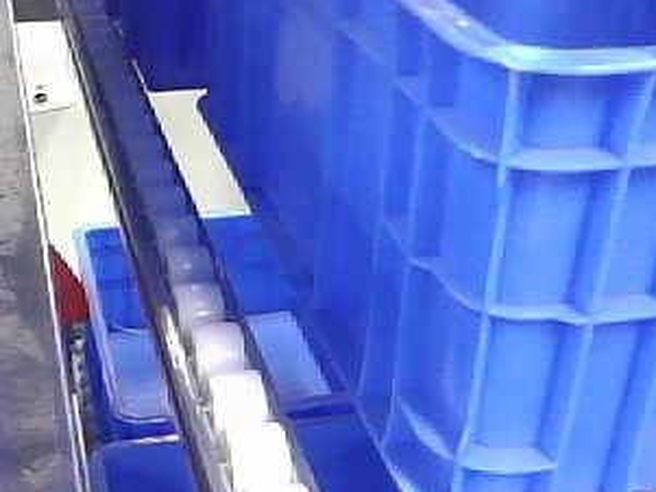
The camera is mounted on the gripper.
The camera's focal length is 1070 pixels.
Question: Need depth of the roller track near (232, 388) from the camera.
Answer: 16.0 inches

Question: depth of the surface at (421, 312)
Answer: 14.0 inches

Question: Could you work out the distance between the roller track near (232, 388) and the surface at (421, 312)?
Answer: 3.6 inches

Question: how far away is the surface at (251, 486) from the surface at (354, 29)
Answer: 6.5 inches

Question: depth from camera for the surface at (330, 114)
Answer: 16.8 inches

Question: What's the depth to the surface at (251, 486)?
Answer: 14.1 inches

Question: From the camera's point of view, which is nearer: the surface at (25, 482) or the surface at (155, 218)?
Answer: the surface at (25, 482)

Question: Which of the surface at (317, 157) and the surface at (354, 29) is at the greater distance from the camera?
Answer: the surface at (317, 157)

